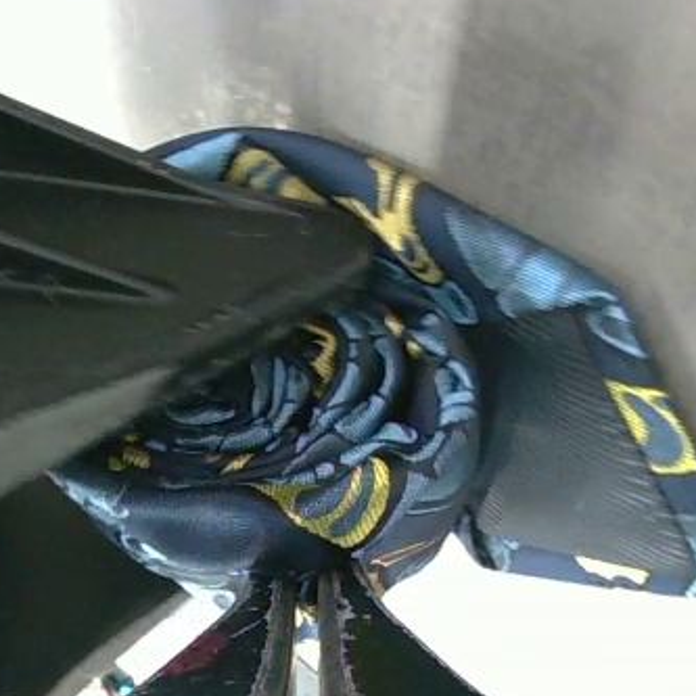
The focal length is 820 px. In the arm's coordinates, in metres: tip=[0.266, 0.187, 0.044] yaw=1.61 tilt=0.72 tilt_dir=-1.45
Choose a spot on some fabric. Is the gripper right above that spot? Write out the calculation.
Fabric: at (331, 450)
Where the gripper would land: (431, 438)
Offset right in the image: about 0.002 m
Offset up in the image: about 0.032 m
Image right, in the arm's axes = (cos(yaw), sin(yaw)) = (cos(1.61), sin(1.61)) = (-0.039, 0.999)
Image up, in the arm's axes = (-sin(yaw), cos(yaw)) = (-0.999, -0.039)
Move = offset right * image right + offset up * image up = 0.002 * (-0.039, 0.999) + 0.032 * (-0.999, -0.039) = (-0.032, 0.001) m
New position = tip + move = (0.266, 0.187) + (-0.032, 0.001) = (0.234, 0.188) m
Distance to move = sqrt((-0.032)^2 + 0.001^2) = 0.032 m
Lined up (within 0.02 m)? 0.032 >= 0.02, so no
